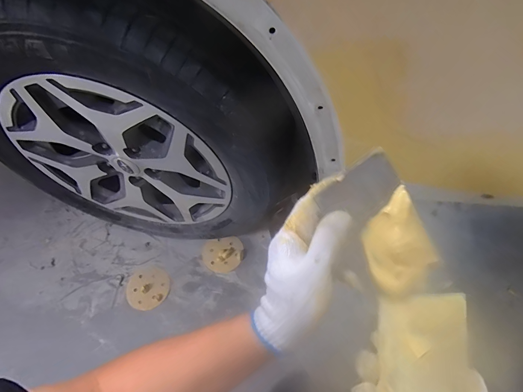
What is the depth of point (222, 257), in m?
0.909
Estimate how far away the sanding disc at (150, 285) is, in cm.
87.5
